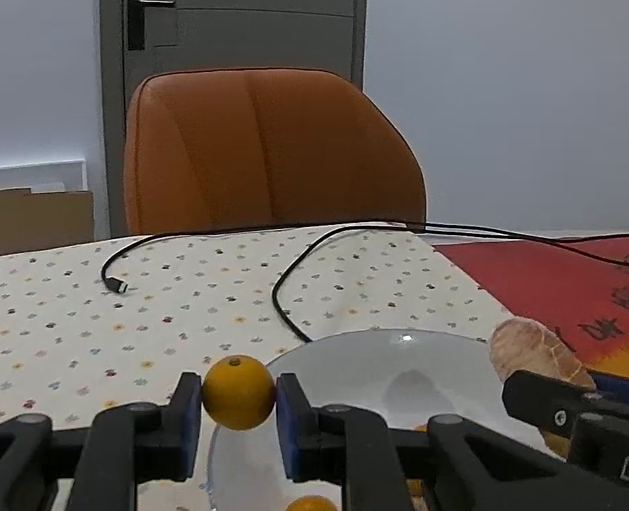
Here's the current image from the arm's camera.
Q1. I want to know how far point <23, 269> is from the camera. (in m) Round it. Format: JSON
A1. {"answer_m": 0.41}

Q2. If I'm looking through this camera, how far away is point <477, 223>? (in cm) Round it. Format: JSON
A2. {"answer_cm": 125}

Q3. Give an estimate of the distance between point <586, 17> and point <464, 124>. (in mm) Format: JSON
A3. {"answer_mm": 486}

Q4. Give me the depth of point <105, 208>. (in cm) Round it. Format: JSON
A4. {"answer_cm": 160}

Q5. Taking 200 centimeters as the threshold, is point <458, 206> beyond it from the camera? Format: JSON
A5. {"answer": false}

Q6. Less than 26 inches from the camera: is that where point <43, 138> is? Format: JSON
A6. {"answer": false}

